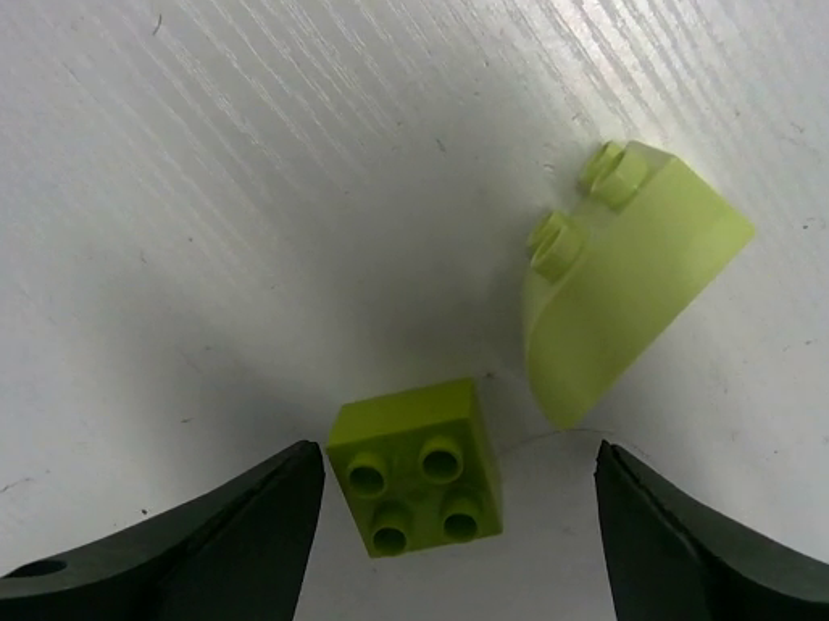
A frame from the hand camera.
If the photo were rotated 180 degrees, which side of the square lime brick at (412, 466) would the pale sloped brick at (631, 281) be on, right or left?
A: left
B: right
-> A
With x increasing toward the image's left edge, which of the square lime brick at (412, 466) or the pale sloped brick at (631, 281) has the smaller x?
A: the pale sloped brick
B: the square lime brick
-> A
